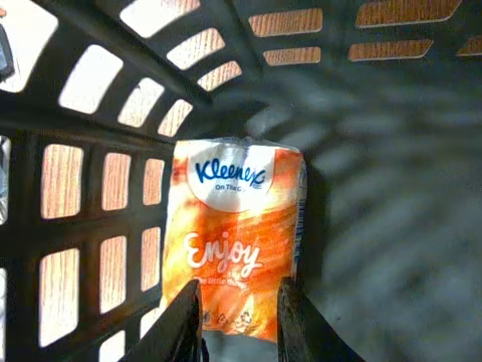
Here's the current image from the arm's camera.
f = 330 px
Gripper fingertips — closer to the basket at (442, 202) or the tissue pack at (236, 221)? Answer: the tissue pack
